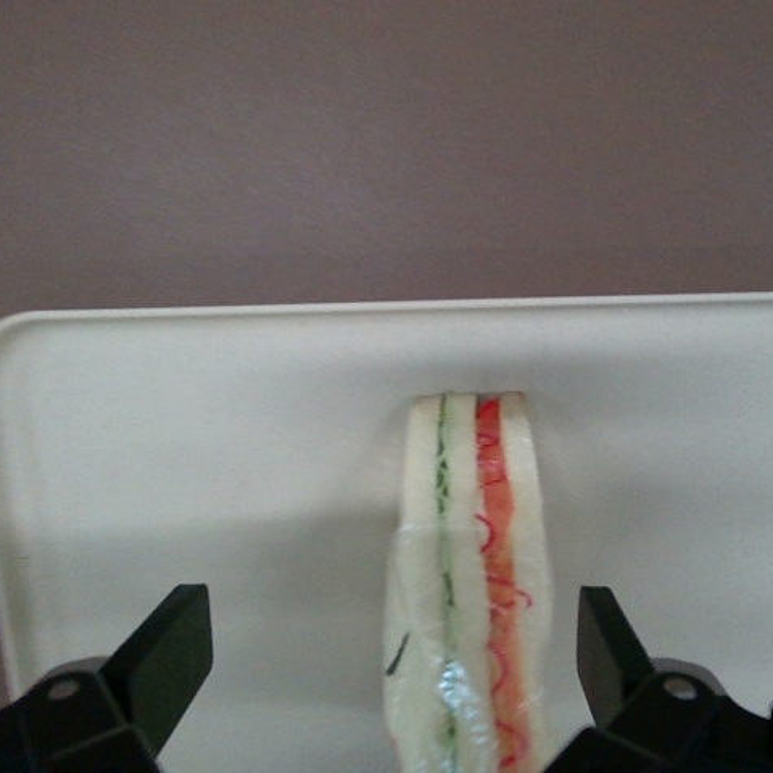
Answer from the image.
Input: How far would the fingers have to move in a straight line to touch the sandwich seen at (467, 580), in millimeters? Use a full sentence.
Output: The separation between the fingertips and the sandwich seen at (467, 580) measures 59mm.
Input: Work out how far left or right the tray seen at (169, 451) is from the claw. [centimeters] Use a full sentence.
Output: The left/right gap between the gripper fingers and the tray seen at (169, 451) measures 10.3cm to the left.
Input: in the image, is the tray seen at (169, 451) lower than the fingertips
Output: No.
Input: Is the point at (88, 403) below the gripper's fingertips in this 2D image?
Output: No.
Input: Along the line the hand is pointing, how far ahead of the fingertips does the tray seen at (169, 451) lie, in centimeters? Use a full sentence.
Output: The along-axis distance from the fingertips to the tray seen at (169, 451) works out to 10.2cm.
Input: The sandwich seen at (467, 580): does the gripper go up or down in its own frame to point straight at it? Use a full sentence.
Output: In the gripper frame, pointing straight at the sandwich seen at (467, 580) requires the gripper to move down.
